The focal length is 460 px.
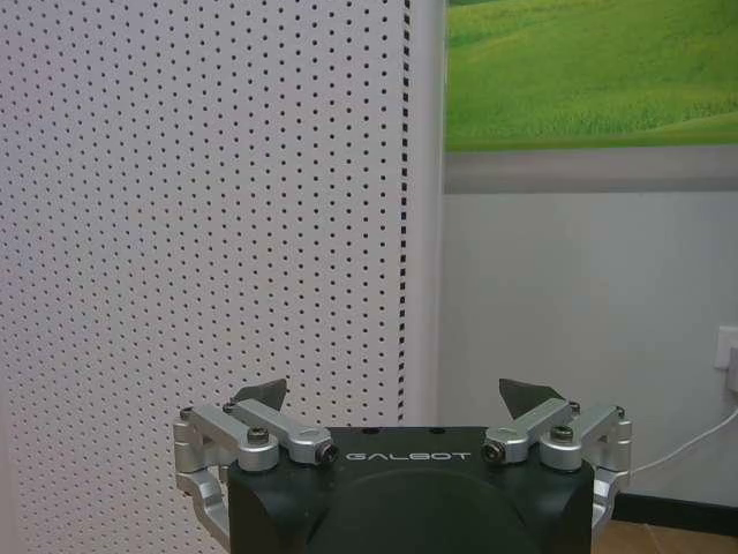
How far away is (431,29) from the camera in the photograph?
42.6 centimetres

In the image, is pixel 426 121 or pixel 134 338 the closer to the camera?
pixel 426 121

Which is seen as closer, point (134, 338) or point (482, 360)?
point (134, 338)

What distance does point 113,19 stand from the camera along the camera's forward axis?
47.1 cm

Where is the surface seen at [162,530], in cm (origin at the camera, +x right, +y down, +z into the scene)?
(-25.5, 30.4, 55.4)

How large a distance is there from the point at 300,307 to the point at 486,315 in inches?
23.38

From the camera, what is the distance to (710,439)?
2.967 ft

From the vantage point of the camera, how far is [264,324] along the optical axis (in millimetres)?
483

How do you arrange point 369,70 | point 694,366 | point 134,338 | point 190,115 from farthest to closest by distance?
point 694,366, point 134,338, point 190,115, point 369,70

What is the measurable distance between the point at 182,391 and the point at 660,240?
878mm

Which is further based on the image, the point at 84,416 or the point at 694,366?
the point at 694,366

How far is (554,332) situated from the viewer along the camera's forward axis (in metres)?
0.94

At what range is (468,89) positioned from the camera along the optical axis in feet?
2.97

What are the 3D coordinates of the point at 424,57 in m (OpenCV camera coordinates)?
(0.052, -0.213, 0.424)

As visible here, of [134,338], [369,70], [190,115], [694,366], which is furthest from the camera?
[694,366]

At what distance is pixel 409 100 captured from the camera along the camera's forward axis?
1.398 feet

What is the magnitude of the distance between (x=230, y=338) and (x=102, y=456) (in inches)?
9.58

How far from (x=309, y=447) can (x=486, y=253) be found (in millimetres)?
837

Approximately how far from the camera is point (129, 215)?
0.50 metres

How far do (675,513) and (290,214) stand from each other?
1023 millimetres

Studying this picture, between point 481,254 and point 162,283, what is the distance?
64.9cm

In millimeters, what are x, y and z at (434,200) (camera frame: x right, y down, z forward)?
(67, -87, 472)

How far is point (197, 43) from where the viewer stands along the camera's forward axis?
45.2 cm
